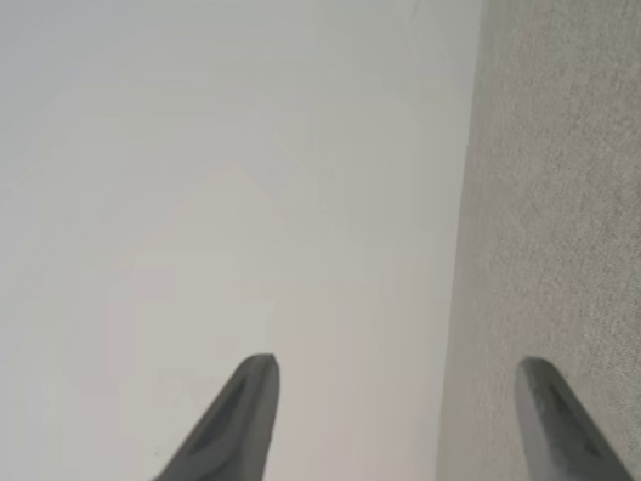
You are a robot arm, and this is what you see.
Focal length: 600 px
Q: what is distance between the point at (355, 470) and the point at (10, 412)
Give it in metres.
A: It comes to 0.423 m.
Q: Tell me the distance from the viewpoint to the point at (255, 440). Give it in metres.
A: Approximately 0.095 m.
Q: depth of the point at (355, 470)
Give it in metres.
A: I'd say 0.792 m.
